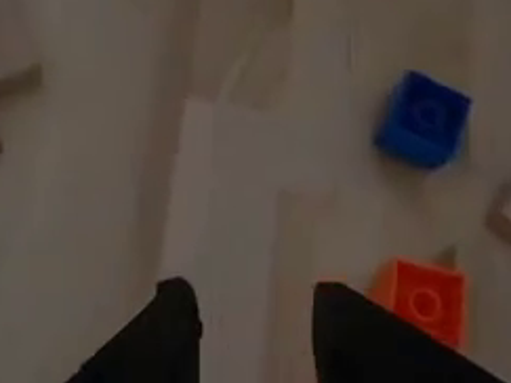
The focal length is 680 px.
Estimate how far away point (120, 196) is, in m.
0.288
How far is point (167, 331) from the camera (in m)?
0.085
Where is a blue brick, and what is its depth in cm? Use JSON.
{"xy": [421, 129], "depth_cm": 29.8}
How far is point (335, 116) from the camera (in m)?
0.318
